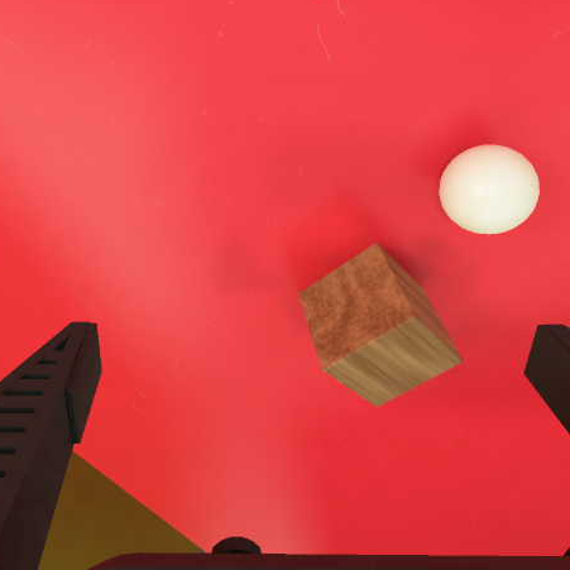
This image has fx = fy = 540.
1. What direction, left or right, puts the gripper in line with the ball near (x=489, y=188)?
Right
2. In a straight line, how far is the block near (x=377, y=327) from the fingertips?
Roughly 15.7 cm
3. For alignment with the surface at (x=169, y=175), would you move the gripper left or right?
Left
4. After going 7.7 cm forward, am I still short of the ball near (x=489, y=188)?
Yes
